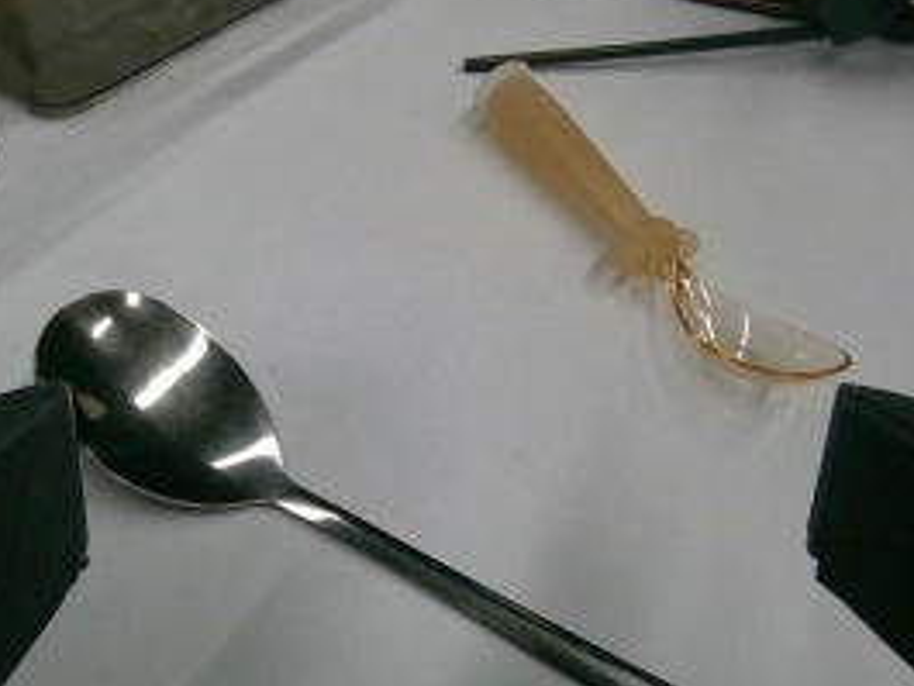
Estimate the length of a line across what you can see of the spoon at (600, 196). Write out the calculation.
Physical span ≈ 12.3 cm
Endpoints: (480, 89), (802, 376)
Apparent span = √((802 - 480)² + (376 - 89)²) = 431 px
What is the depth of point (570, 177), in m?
0.209
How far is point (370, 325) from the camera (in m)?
0.176
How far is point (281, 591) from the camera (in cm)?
13.3
